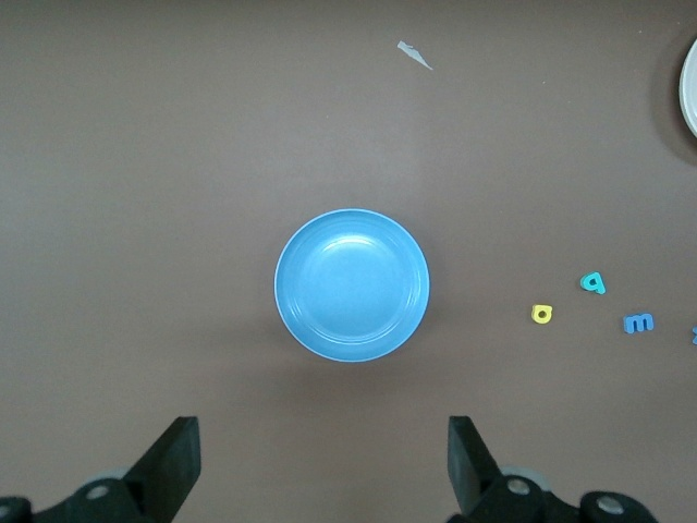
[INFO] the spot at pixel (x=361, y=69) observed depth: 54 cm.
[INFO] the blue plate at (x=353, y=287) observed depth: 56 cm.
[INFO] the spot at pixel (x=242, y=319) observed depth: 56 cm.
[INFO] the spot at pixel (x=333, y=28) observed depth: 53 cm.
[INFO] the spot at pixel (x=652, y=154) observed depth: 56 cm.
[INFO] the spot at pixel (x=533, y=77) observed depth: 54 cm.
